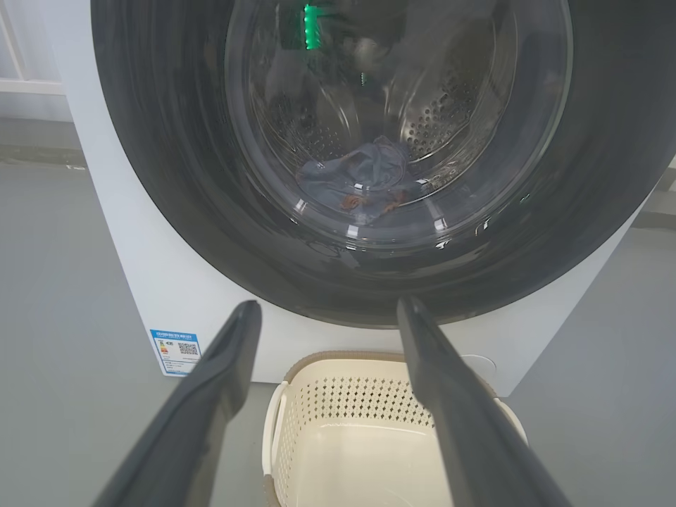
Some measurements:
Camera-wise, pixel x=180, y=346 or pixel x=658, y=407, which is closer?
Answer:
pixel x=180, y=346
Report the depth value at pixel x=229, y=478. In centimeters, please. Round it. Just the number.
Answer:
46
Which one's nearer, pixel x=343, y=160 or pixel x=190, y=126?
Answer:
pixel x=190, y=126
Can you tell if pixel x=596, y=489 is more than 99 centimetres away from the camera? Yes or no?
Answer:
no
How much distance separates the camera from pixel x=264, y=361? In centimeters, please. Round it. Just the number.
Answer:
51
